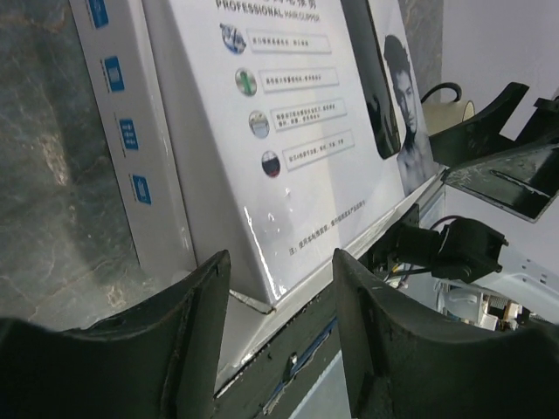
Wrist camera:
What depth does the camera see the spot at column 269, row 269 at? 16.0cm
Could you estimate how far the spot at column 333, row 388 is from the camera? 47.5cm
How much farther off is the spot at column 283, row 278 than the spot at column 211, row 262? 4.5cm
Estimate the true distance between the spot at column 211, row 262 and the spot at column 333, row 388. 43.2cm
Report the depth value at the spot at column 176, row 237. 18.0cm
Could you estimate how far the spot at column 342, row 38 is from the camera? 23.1cm
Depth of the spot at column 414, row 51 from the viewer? 54.2cm
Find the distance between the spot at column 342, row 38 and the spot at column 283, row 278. 16.8cm
